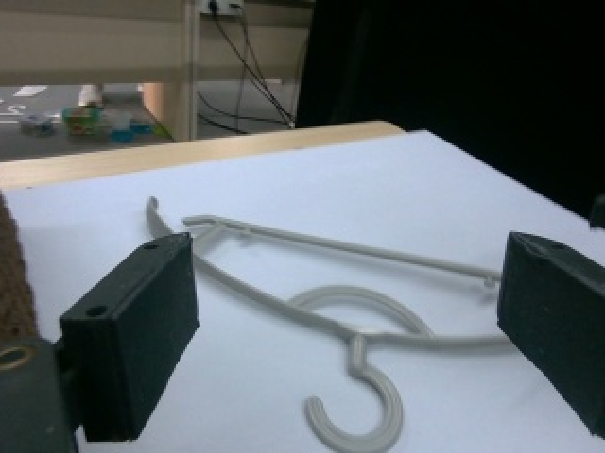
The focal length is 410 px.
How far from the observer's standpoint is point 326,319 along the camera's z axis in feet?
1.045

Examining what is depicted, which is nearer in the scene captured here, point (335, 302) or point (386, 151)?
point (335, 302)

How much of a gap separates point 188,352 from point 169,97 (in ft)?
5.963

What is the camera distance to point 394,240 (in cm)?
43.5

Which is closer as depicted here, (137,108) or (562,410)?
(562,410)

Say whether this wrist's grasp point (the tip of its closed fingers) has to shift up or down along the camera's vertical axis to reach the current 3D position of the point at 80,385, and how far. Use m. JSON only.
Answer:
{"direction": "down", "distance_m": 0.019}

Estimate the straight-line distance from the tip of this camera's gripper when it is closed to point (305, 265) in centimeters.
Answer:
26.9

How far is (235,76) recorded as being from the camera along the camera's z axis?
1.799 metres

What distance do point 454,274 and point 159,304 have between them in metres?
0.371

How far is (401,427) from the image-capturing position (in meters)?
0.264

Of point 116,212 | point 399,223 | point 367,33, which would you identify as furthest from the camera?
point 367,33

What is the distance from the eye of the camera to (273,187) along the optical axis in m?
0.480

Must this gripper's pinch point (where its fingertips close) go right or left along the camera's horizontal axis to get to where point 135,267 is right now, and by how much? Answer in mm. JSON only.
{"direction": "left", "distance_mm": 46}

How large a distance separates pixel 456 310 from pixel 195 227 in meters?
0.255

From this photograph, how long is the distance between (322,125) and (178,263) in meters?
1.673

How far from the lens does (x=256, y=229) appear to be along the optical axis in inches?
15.52

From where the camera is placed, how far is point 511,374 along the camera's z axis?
12.39 inches

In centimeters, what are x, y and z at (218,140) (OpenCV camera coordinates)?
(-12.1, -12.4, 59.5)

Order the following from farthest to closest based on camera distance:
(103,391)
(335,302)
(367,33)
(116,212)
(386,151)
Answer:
(367,33) > (386,151) > (116,212) > (335,302) > (103,391)

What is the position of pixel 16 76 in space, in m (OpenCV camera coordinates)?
(-0.963, -0.506, 1.400)

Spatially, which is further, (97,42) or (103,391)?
(97,42)

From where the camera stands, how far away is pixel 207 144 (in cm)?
58.0

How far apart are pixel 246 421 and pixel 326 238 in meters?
0.191

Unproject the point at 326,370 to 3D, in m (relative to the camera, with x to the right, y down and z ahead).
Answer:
(0.017, 0.103, 0.291)

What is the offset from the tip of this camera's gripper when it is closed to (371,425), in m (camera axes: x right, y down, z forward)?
(0.031, 0.121, 0.149)

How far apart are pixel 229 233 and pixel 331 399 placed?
190 millimetres

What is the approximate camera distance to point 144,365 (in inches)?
2.96
